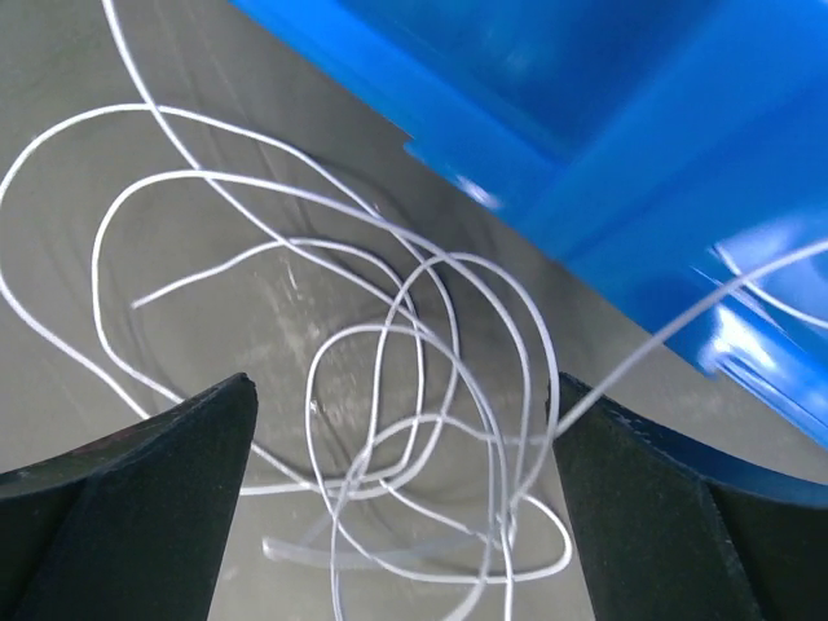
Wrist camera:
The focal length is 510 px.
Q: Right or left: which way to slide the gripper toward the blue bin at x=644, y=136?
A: Right.
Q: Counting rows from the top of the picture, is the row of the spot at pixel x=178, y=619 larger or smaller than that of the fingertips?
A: Larger.
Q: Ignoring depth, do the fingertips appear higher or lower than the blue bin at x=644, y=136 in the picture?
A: Lower.
